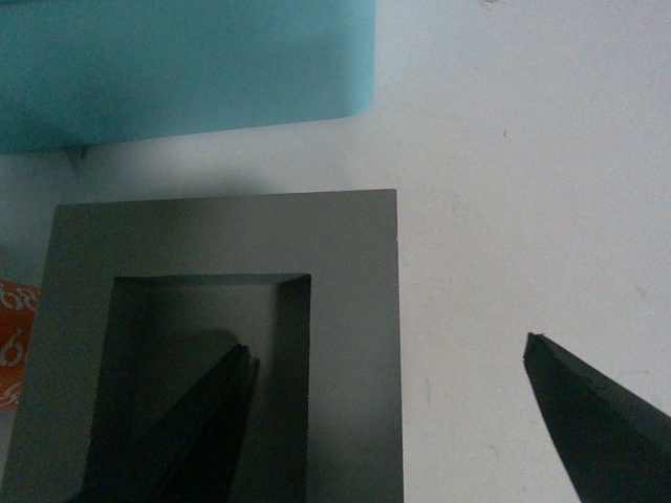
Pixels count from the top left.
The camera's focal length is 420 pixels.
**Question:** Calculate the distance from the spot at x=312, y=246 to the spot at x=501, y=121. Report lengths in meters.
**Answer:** 0.132 m.

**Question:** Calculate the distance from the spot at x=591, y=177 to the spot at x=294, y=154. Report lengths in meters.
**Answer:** 0.131 m.

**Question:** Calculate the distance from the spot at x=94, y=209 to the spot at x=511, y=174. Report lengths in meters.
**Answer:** 0.159 m.

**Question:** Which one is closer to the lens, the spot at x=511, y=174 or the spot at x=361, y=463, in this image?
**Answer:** The spot at x=361, y=463.

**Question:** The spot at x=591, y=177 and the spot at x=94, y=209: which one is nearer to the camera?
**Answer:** The spot at x=94, y=209.

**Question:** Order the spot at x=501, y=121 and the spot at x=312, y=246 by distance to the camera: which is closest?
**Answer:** The spot at x=312, y=246.

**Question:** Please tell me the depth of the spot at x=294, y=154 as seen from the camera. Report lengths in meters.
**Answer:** 0.197 m.

